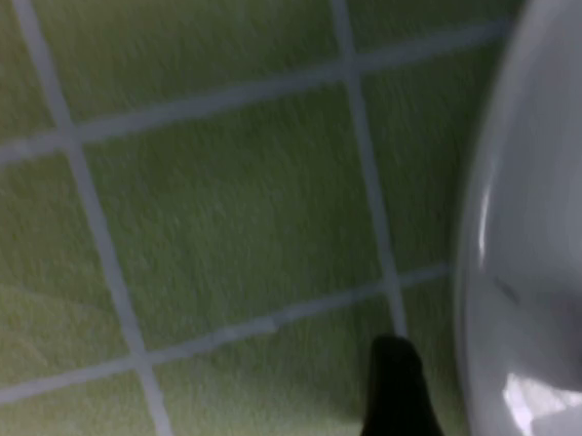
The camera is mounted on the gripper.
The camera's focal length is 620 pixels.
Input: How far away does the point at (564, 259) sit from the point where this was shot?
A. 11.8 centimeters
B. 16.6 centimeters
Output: A. 11.8 centimeters
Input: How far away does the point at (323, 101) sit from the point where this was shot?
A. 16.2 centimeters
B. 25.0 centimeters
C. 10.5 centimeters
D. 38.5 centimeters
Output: C. 10.5 centimeters
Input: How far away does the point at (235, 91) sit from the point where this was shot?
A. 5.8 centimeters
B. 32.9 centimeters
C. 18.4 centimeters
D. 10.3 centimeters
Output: D. 10.3 centimeters
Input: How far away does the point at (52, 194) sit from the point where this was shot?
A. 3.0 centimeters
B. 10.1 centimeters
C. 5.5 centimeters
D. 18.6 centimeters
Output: B. 10.1 centimeters
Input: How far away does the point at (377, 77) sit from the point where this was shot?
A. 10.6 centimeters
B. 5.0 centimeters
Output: A. 10.6 centimeters
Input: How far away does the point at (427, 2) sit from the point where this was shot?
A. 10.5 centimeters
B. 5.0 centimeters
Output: A. 10.5 centimeters
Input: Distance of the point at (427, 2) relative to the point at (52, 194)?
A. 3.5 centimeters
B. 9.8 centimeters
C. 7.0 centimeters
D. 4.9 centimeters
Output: C. 7.0 centimeters
